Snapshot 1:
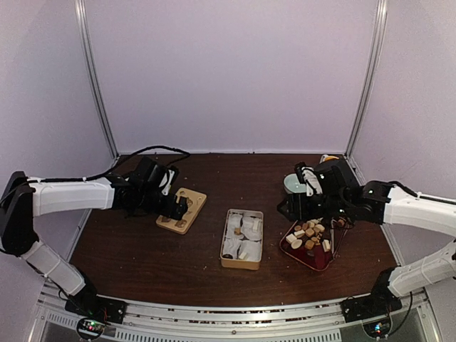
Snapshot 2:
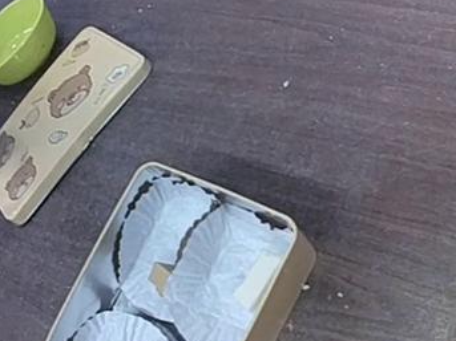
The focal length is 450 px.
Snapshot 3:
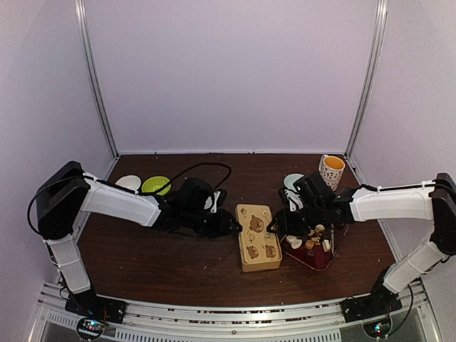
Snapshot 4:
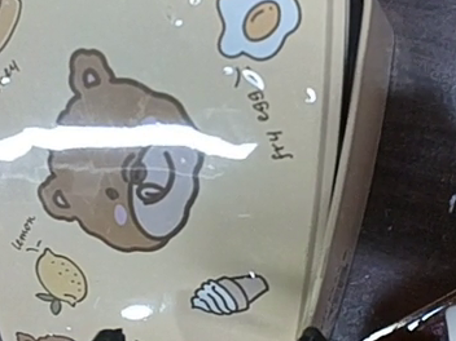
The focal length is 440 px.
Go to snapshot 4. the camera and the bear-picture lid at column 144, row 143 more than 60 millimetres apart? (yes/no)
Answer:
Yes
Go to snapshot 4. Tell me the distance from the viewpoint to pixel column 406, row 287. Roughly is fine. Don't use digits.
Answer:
One hundred forty-four millimetres
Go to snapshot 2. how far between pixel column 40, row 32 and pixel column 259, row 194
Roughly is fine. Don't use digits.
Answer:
Three hundred one millimetres
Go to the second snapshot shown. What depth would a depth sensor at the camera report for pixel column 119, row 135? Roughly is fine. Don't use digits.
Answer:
Three hundred seventy-five millimetres
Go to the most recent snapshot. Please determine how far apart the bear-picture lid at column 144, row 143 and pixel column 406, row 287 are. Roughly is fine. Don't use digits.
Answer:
One hundred four millimetres
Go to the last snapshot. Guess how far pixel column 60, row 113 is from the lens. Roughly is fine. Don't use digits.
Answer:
One hundred ten millimetres
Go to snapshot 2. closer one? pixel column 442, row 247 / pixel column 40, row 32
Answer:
Pixel column 442, row 247
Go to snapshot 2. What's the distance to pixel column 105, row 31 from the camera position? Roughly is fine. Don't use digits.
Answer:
Four hundred fifty millimetres
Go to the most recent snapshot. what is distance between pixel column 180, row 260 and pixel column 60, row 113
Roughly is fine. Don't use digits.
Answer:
Fifty-one millimetres
